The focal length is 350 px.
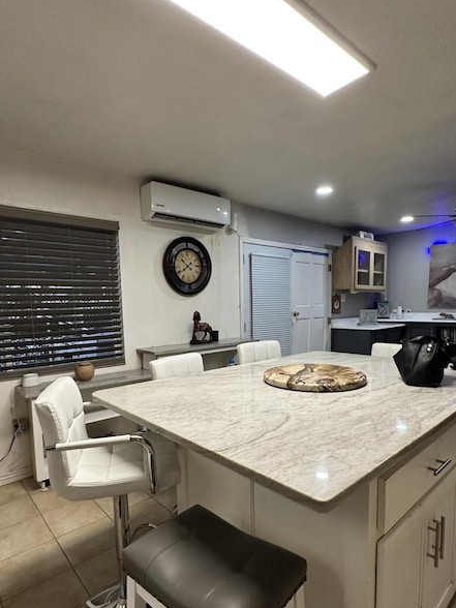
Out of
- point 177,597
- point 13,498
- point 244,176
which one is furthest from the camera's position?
point 244,176

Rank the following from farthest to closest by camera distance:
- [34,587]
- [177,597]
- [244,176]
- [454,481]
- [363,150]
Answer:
[244,176]
[363,150]
[34,587]
[454,481]
[177,597]

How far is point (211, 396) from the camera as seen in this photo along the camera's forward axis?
57.7 inches

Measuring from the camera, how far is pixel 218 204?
3.61 meters

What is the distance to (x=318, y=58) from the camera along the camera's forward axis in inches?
65.9

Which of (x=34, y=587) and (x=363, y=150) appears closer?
(x=34, y=587)

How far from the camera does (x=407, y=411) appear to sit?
1173 millimetres

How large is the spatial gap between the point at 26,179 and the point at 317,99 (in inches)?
81.7

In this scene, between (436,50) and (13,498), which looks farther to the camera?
(13,498)

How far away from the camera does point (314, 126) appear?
7.68ft

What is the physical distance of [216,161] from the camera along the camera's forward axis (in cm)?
292

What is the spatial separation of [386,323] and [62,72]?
5.19m

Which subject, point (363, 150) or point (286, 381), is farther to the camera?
point (363, 150)

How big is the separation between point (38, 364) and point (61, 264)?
2.65 ft

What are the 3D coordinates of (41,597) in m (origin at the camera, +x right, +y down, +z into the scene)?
(-0.85, 1.34, 1.45)

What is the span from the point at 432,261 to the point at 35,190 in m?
5.47

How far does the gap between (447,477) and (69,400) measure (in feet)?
4.92

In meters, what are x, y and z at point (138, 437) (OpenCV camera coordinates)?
(-0.31, 0.46, 1.14)

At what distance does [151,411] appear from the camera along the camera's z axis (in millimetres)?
1260

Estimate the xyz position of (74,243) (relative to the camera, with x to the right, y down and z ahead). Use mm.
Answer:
(-1241, -463, 2904)

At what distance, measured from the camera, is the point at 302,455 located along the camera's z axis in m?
0.83

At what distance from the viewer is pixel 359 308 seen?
6.02m

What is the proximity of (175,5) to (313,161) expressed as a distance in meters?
1.76
